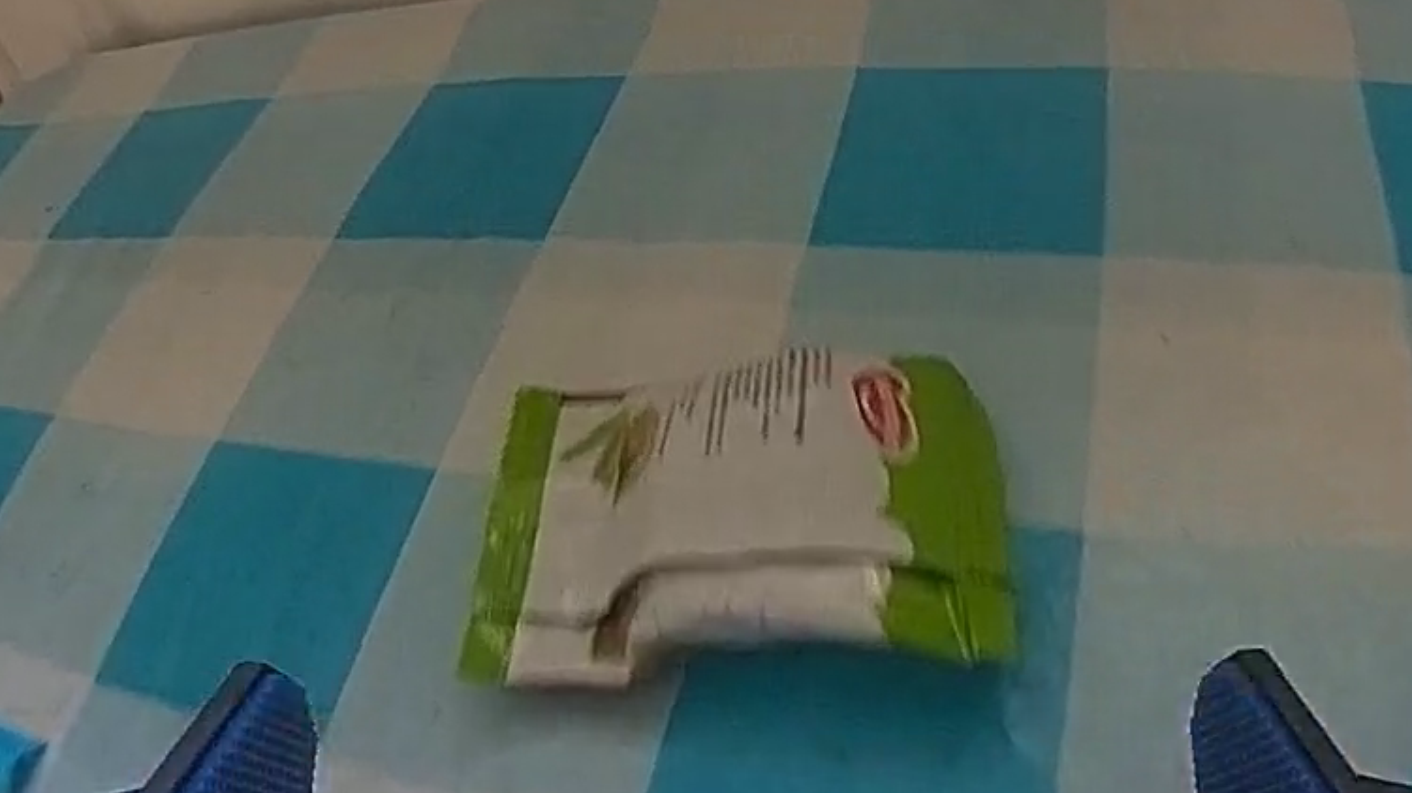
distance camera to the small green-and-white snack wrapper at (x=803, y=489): 16 centimetres
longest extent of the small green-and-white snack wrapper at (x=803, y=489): 8 centimetres
